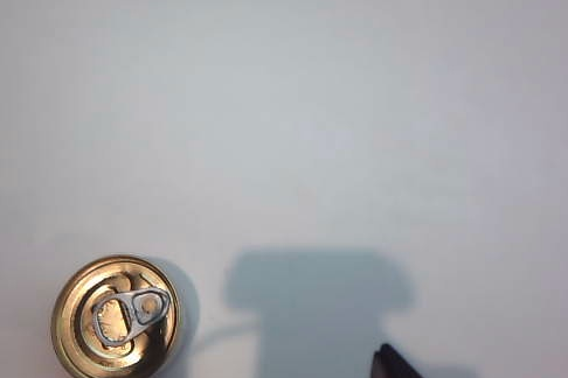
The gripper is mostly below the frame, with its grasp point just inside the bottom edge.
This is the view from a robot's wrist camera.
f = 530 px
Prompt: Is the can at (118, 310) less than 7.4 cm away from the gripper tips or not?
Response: no

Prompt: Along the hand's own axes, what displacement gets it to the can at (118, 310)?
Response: 4.0 cm to the left, then 9.0 cm down, then 9.4 cm forward

